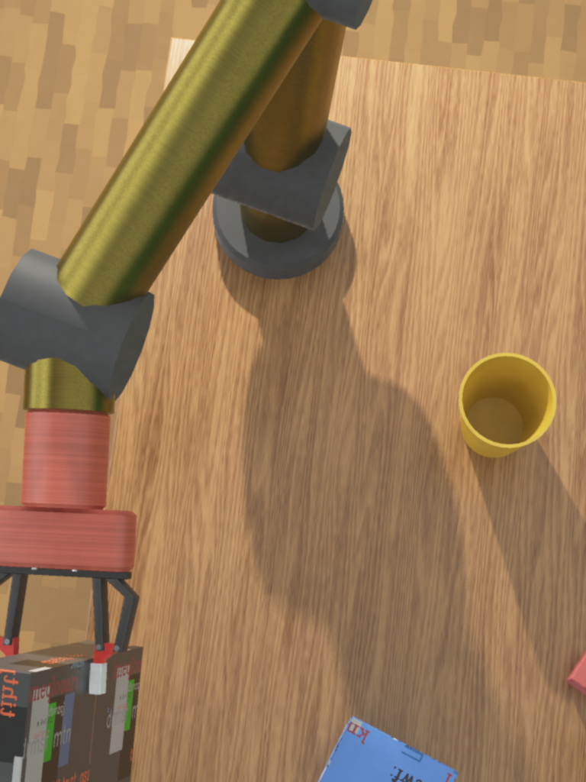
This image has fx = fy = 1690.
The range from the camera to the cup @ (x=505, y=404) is 1.60 m.
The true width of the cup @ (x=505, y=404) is 0.09 m.
